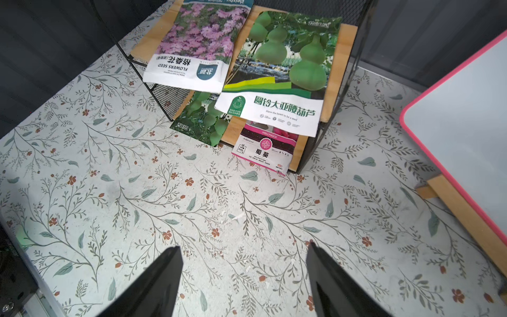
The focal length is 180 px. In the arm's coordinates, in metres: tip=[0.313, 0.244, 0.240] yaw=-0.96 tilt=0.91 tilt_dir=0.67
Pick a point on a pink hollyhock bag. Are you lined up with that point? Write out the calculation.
Pink hollyhock bag: at (264, 149)
Where the gripper would land if lowered straight down: (255, 249)
Gap right in the picture ~ 0.020 m
Gap up in the picture ~ 0.167 m
Picture right, in the arm's axes = (cos(yaw), sin(yaw)) = (cos(-0.96), sin(-0.96)) = (0.574, -0.819)
Picture up, in the arm's axes = (-sin(yaw), cos(yaw)) = (0.819, 0.574)
Move = gap right * picture right + gap up * picture up = 0.020 * (0.574, -0.819) + 0.167 * (0.819, 0.574) = (0.148, 0.079) m
Goal = tip + move = (0.313, 0.244) + (0.148, 0.079) = (0.461, 0.323) m
Length of the move = sqrt(0.148**2 + 0.079**2) = 0.168 m
Lined up (within 0.02 m)? 0.168 >= 0.02, so no
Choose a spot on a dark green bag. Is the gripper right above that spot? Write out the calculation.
Dark green bag: at (202, 121)
Where the gripper would land if lowered straight down: (255, 249)
Gap right in the picture ~ -0.111 m
Gap up in the picture ~ 0.230 m
Picture right, in the arm's axes = (cos(yaw), sin(yaw)) = (cos(-0.96), sin(-0.96)) = (0.574, -0.819)
Picture up, in the arm's axes = (-sin(yaw), cos(yaw)) = (0.819, 0.574)
Move = gap right * picture right + gap up * picture up = -0.111 * (0.574, -0.819) + 0.230 * (0.819, 0.574) = (0.125, 0.223) m
Goal = tip + move = (0.313, 0.244) + (0.125, 0.223) = (0.438, 0.467) m
Length of the move = sqrt(0.125**2 + 0.223**2) = 0.256 m
Lined up (within 0.02 m)? 0.256 >= 0.02, so no
